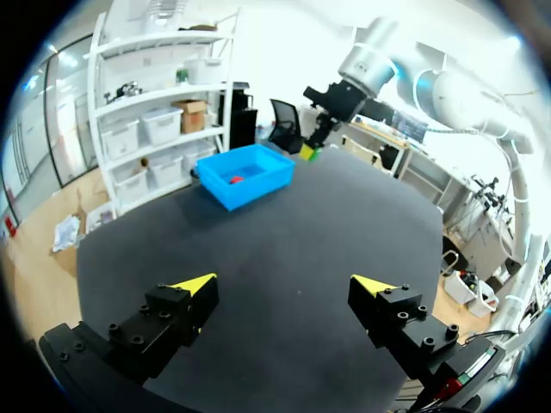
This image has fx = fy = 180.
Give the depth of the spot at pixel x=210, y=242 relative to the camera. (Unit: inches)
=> 13.3 inches
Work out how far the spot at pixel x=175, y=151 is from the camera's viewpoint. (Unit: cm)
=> 138.1 centimeters
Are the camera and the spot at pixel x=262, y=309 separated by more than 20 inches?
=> Nope
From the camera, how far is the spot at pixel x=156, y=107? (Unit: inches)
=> 46.0 inches
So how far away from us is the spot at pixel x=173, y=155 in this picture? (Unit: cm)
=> 131.8 centimeters
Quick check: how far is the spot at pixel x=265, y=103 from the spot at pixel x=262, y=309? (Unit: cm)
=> 250.0 centimeters
